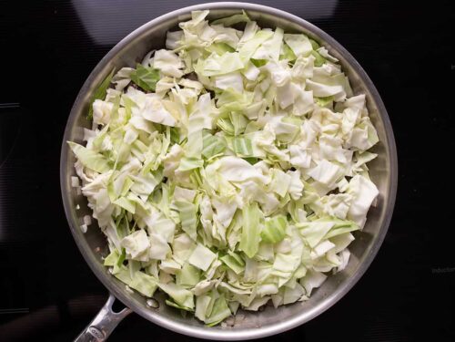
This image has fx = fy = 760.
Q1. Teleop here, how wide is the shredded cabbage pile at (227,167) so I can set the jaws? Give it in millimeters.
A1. approx. 270mm

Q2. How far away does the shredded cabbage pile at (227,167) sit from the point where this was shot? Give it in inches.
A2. approx. 26.1in

